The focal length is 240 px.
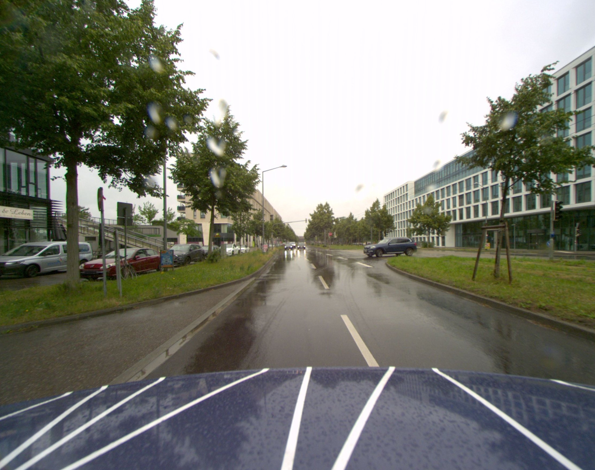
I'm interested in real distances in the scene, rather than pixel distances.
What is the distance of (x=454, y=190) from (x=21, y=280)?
252 feet

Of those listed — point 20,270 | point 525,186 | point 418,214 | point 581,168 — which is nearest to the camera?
point 581,168

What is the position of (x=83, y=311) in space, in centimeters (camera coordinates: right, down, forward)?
(-494, 179, 587)

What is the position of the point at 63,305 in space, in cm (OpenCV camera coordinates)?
(-508, 156, 557)

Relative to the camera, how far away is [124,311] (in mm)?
6127

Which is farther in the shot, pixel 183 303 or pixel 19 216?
pixel 19 216

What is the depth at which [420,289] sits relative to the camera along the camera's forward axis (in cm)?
793

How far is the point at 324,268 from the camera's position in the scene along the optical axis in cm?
5033

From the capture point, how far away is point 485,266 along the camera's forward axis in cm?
1360

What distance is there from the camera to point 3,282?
12.2 meters

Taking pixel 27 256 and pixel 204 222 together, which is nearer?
pixel 27 256

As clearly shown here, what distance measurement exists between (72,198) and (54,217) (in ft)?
58.7

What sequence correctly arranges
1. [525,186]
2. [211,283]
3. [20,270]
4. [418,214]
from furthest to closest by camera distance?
[418,214], [20,270], [211,283], [525,186]

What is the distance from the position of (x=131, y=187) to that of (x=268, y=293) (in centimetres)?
596

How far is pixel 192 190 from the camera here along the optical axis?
56.7 feet

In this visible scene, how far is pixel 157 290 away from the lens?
7.54 metres

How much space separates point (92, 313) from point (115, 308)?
46 centimetres

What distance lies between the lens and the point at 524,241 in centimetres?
4434

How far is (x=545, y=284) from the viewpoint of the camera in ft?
25.9

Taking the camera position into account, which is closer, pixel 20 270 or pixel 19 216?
pixel 20 270

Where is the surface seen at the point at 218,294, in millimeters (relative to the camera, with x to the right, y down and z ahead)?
(-2619, 1989, 8262)

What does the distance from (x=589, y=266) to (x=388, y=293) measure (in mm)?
13579

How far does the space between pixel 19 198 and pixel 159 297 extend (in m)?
19.4
